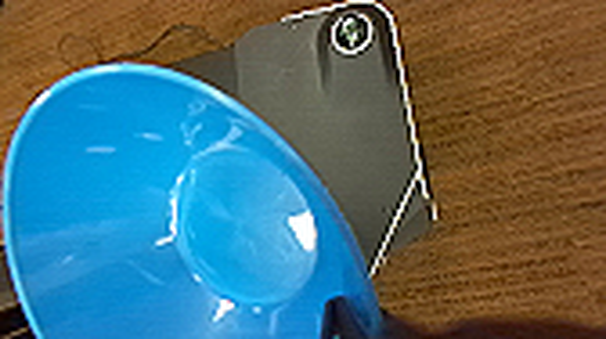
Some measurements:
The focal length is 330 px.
[INFO] the point at (596,293) distance from the bright blue bowl at (182,225): 72.2cm
[INFO] closer one (the bright blue bowl at (182,225), the point at (351,91)): the bright blue bowl at (182,225)
[INFO] the point at (351,91)–the point at (492,77) distance: 37.4cm
[INFO] the point at (492,77) depth from viewpoint: 61.8cm
[INFO] farther object (the point at (95,109) | the point at (514,218)): the point at (514,218)
